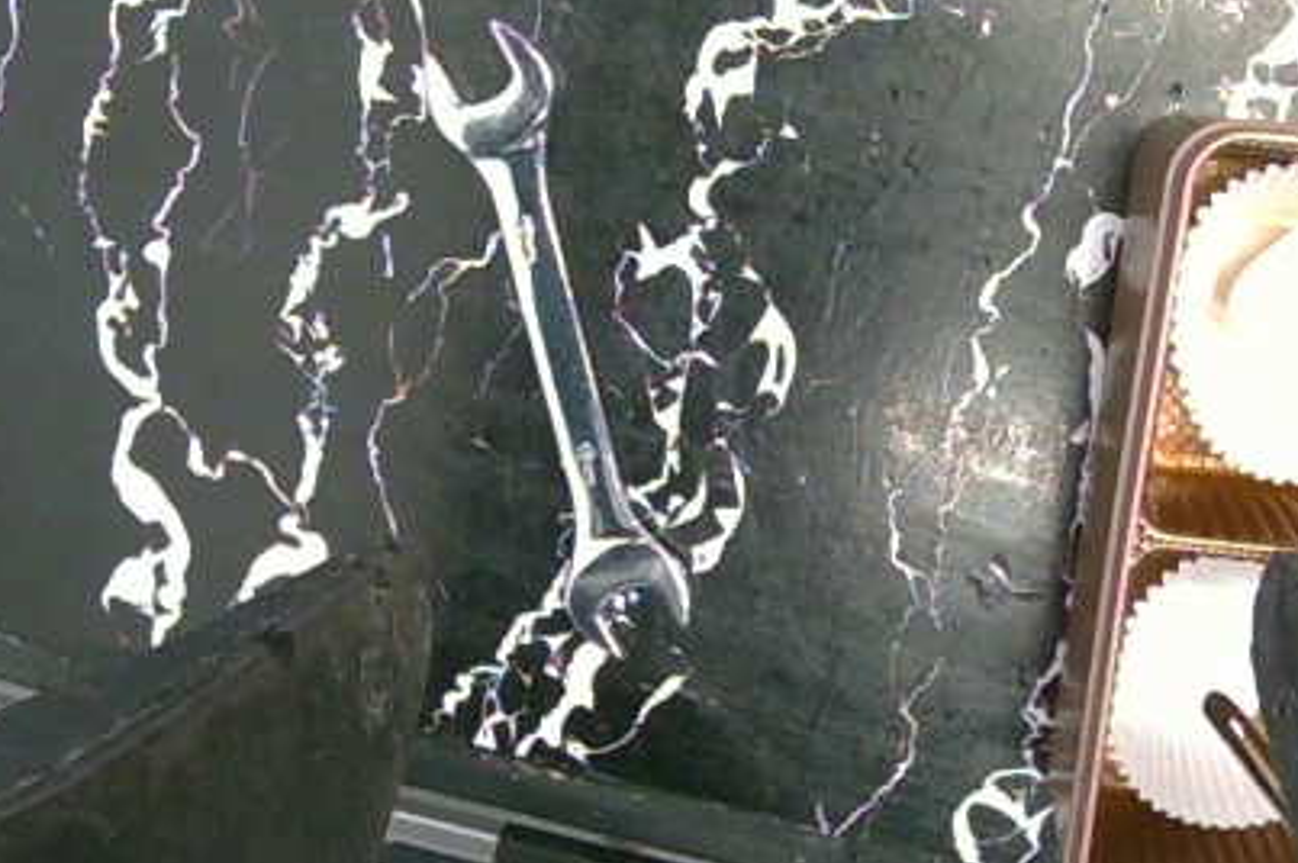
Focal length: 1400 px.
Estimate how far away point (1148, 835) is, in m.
0.364
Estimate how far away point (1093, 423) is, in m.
0.377
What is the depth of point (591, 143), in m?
0.364
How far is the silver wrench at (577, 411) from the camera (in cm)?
38.0
